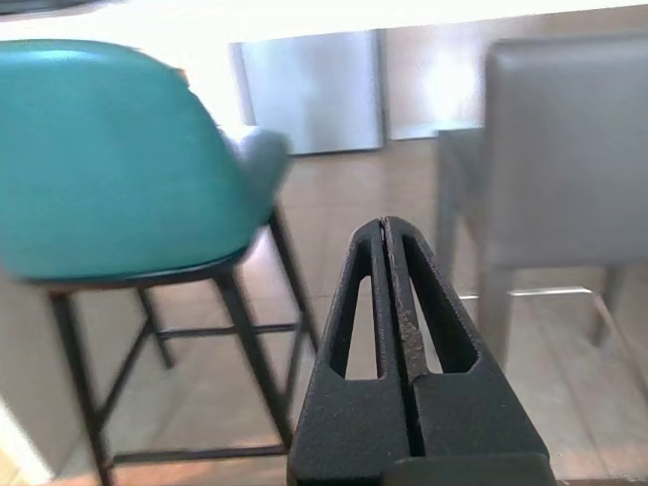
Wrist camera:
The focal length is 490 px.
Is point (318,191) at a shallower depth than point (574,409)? nope
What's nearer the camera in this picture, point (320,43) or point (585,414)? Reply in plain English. Point (585,414) sits closer.
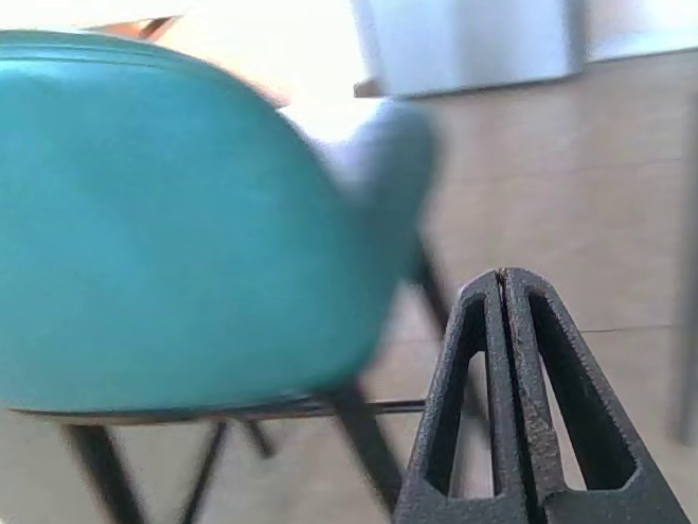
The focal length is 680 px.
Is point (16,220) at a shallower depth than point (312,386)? yep
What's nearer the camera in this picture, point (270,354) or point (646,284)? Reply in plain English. Point (270,354) sits closer.
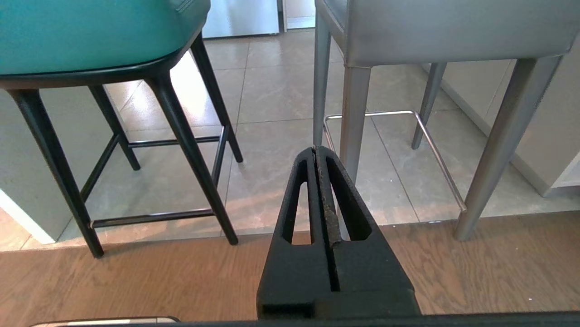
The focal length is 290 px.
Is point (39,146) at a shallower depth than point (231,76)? yep
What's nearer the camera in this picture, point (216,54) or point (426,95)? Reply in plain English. Point (426,95) sits closer.
